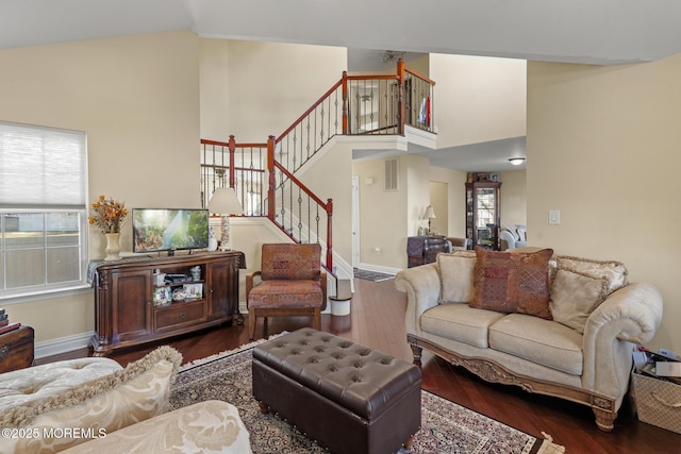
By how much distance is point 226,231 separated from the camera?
12.8ft

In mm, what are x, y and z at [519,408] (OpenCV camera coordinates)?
(1200, 1217, 2113)

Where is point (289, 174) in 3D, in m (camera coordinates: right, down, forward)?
(-0.73, -0.76, 4.58)

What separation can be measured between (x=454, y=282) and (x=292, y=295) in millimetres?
1630

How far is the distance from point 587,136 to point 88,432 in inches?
145

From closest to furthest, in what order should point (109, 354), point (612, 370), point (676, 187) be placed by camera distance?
1. point (612, 370)
2. point (676, 187)
3. point (109, 354)

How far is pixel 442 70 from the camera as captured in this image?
6305mm

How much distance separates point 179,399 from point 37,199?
2235 mm

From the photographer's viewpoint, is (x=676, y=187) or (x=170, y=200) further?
(x=170, y=200)

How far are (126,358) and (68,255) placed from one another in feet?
3.85

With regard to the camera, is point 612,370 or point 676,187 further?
point 676,187

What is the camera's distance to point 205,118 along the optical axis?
6.27m

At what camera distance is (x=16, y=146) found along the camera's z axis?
2.70 meters

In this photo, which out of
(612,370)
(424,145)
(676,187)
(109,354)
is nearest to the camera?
(612,370)

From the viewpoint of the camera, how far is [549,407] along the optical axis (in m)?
2.13

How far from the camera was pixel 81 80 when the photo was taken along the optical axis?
9.89 feet

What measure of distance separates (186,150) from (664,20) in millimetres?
4320

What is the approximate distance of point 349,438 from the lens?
150 centimetres

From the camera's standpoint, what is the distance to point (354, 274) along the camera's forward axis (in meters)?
6.80

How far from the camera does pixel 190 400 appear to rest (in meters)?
2.15

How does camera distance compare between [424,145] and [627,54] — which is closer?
[627,54]

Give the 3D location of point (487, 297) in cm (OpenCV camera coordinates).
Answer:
(121, 57, 259)

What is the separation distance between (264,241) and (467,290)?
272cm
